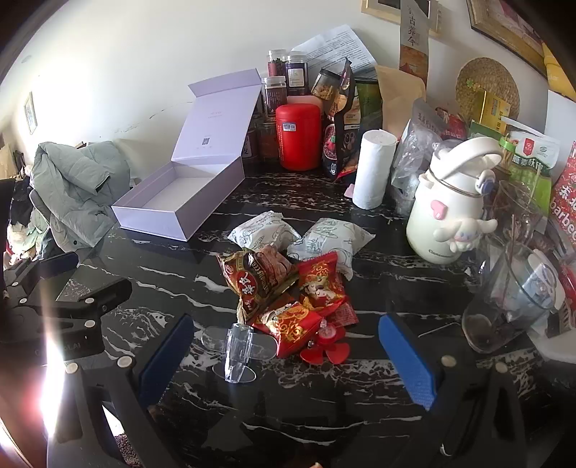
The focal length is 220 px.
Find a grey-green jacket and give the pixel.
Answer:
(76, 191)

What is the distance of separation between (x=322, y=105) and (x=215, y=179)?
34.5 centimetres

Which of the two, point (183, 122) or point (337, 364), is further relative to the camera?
point (183, 122)

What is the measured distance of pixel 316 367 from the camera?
194 millimetres

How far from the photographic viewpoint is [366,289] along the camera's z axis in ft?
0.836

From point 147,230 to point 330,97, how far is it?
1.762 ft

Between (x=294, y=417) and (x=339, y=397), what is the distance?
0.149 feet

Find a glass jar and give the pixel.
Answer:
[511,281]

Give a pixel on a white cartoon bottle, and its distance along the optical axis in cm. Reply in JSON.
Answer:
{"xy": [446, 212], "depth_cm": 20.5}

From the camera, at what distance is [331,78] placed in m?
0.427

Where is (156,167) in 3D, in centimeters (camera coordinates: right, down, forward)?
(-59.9, -37.8, 84.2)

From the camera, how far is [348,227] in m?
0.268

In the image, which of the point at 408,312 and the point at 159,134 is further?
the point at 159,134

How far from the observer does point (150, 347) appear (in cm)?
7.1

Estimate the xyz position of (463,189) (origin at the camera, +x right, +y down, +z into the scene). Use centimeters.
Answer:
(20.0, -6.8, 18.3)

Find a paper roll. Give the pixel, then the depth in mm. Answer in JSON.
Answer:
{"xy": [373, 169], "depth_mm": 311}

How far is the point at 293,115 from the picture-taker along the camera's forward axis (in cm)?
40.8

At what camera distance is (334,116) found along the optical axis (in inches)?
14.04

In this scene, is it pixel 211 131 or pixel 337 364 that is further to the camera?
pixel 211 131

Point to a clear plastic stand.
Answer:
[236, 351]

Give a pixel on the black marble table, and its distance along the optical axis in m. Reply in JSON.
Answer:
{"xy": [389, 288], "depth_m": 0.252}

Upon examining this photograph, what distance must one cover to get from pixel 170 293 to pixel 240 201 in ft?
0.752

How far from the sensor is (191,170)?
0.511 meters
